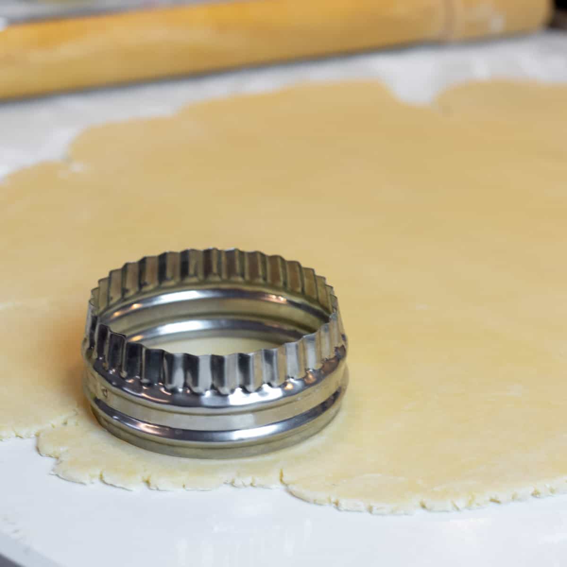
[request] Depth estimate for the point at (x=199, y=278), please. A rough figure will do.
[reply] 45 centimetres
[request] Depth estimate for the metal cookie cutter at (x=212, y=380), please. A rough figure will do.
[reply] 37 centimetres
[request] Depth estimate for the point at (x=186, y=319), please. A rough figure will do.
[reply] 45 centimetres
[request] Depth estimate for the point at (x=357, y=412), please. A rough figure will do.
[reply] 41 centimetres
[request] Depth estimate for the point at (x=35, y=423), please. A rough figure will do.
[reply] 41 centimetres
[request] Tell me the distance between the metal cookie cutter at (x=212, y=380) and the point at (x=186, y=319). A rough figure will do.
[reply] 8 centimetres
